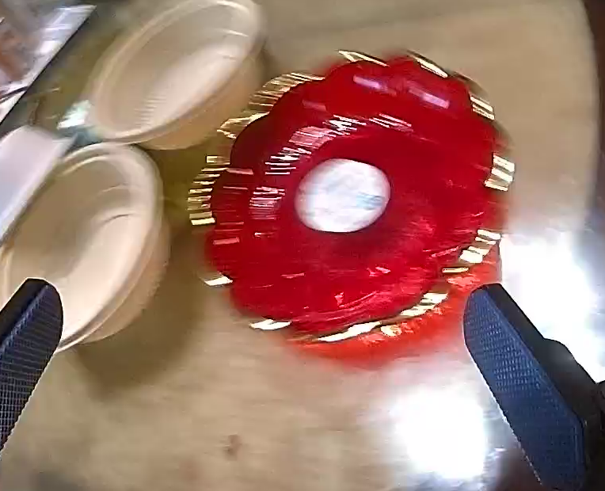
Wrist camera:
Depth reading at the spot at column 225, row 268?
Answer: Its depth is about 247 millimetres.
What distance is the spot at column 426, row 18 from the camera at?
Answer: The camera is 340 millimetres from the spot at column 426, row 18.
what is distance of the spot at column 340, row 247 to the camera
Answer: It's about 246 millimetres away.
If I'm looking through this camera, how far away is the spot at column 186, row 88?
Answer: It's about 368 millimetres away.
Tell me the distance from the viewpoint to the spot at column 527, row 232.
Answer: The depth is 248 millimetres.
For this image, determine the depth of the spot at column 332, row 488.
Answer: Roughly 235 millimetres from the viewpoint.
